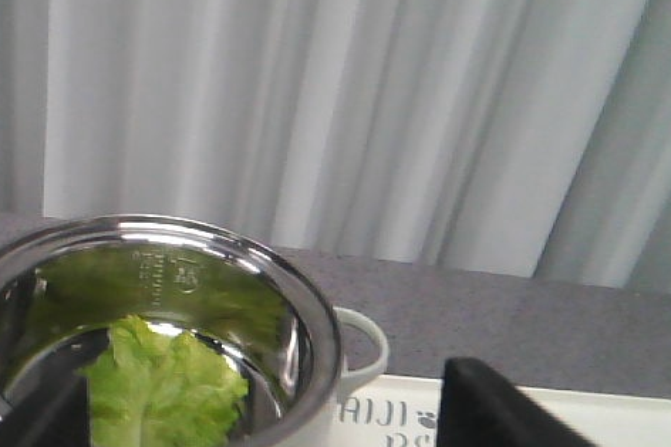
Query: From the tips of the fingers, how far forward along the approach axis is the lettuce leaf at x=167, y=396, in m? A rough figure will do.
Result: 0.29 meters
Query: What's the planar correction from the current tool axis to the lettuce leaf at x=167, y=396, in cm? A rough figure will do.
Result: left 6 centimeters; down 19 centimeters
